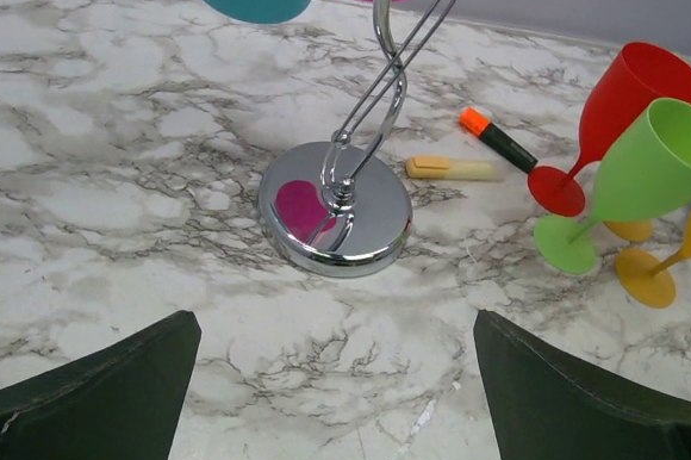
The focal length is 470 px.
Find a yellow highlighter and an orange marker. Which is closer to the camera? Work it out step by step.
Yellow highlighter: at (423, 166), depth ≈ 48.7 cm
Orange marker: at (474, 122), depth ≈ 55.1 cm
Comparison: 48.7 < 55.1
Answer: yellow highlighter
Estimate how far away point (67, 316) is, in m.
0.336
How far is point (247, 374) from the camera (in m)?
0.348
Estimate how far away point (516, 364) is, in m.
0.112
